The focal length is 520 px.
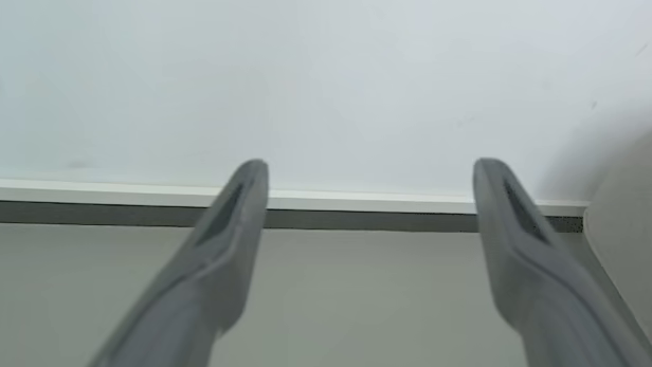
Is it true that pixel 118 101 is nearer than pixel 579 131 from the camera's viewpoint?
Yes

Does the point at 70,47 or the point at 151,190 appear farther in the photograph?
the point at 151,190

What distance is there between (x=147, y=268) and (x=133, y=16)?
0.317 meters

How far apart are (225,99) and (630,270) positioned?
547 millimetres

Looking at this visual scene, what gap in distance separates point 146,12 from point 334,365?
45.8 centimetres

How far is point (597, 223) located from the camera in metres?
0.682

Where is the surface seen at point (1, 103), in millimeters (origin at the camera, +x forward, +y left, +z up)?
(597, 367, 92)

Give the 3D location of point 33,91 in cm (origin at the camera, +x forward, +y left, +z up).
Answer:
(59.4, 33.0, 10.5)

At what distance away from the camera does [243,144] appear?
676mm

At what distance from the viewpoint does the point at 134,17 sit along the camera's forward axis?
55.9cm

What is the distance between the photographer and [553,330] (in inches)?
3.02

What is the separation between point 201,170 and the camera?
69.2 cm

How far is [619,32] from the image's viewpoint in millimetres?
646

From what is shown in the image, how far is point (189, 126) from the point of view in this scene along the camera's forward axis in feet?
2.132

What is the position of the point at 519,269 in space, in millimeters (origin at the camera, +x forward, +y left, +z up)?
(88, -34, -15)

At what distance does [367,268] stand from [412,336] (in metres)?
0.120

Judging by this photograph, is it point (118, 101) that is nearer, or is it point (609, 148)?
point (118, 101)

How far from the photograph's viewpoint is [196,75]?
23.96 inches

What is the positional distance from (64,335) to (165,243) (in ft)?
0.552

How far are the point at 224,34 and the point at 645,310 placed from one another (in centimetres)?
59.5

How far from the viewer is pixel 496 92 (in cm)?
67.9
